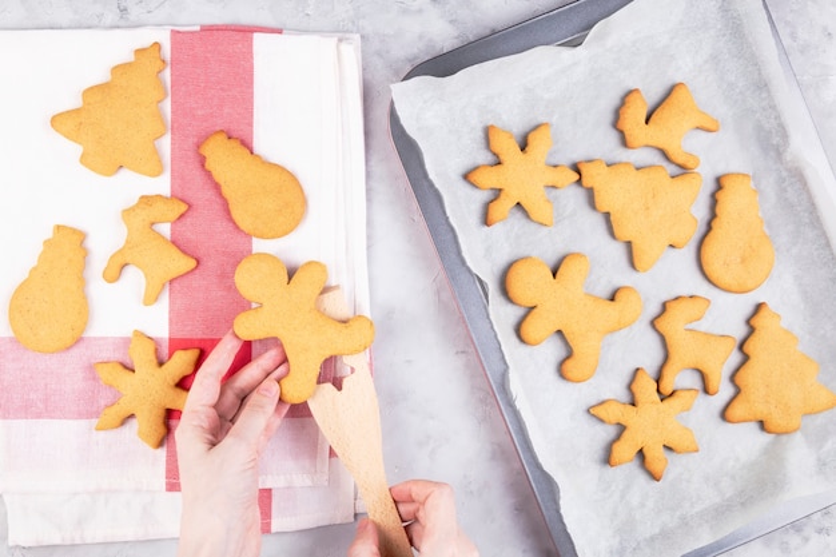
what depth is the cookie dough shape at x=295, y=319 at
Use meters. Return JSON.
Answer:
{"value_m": 0.864}
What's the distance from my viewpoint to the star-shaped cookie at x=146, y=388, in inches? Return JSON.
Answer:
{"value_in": 34.5}
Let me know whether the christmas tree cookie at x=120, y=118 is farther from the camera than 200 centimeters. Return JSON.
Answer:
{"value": false}
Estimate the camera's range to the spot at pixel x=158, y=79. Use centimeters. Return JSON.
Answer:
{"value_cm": 89.4}
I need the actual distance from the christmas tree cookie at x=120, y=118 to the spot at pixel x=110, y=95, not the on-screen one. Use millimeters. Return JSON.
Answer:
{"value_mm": 19}
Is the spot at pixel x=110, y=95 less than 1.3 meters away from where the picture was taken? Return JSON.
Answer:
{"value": true}
